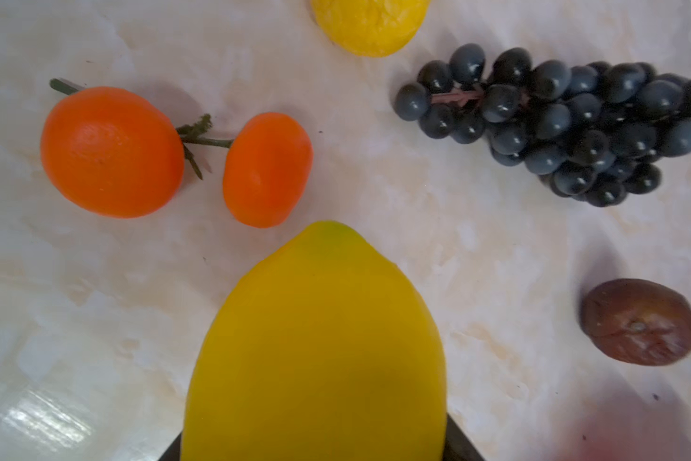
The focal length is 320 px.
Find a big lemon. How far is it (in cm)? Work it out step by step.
Position in the image: (367, 6)
Edges: (315, 14), (425, 14)
Apparent span = 425 - 315 = 110 px
True span ≈ 4.8 cm
Depth = focal length * true span / apparent span = 320 * 4.8 / 110 = 14.0 cm
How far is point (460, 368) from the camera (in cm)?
18.9
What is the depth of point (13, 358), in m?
0.118
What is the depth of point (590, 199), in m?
0.194
